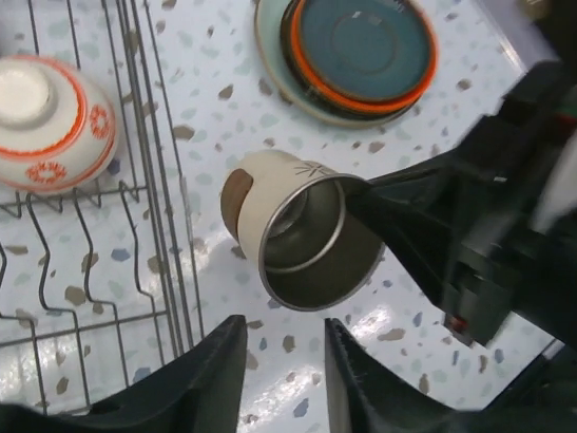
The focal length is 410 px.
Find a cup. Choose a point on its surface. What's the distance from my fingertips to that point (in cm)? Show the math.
Where the fingertips would meet: at (284, 325), depth ~ 14.8 cm
Cup: at (318, 271), depth ~ 25.0 cm
Forward = object depth - fingertip depth = 25.0 - 14.8 = 10.2 cm
Right of the fingertips ~ 1.5 cm
Down from the fingertips ~ -1.5 cm
Total distance = sqrt(forward**2 + right**2 + down**2) = sqrt(10.2**2 + 1.5**2 + (-1.5)**2) = 10.4 cm
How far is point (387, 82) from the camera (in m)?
0.405
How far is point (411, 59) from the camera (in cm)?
41.5
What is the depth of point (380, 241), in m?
0.231
